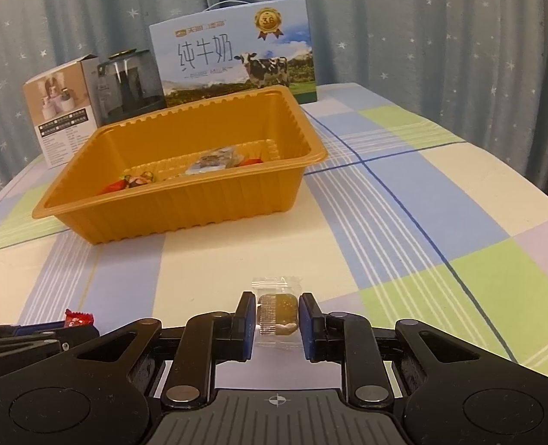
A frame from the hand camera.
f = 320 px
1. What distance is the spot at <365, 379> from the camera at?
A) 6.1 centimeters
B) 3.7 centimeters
A
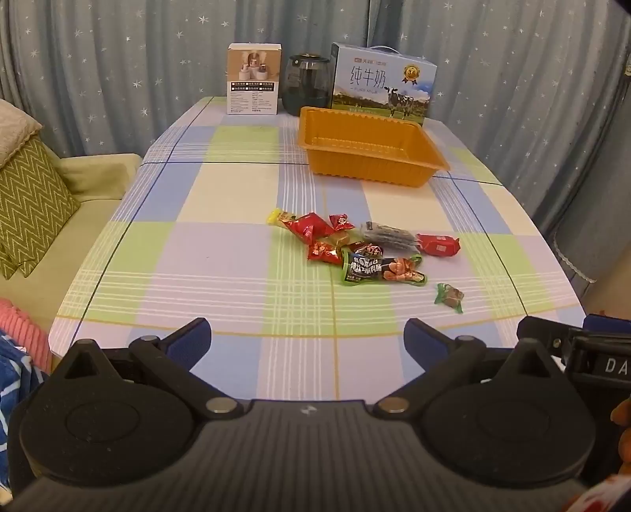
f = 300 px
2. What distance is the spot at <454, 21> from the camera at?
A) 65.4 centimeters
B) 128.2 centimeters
A
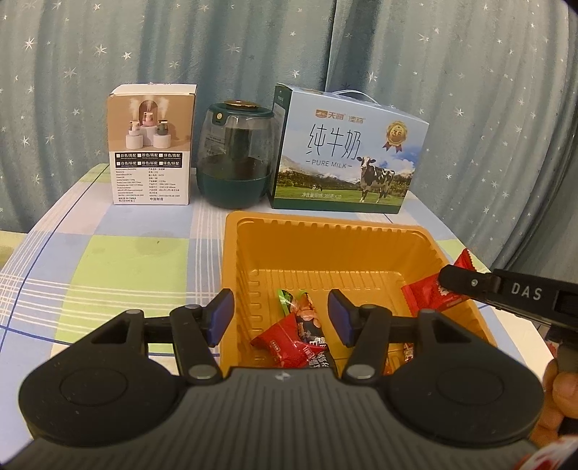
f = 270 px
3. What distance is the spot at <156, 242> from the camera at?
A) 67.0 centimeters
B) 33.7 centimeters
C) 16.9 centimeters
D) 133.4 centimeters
B
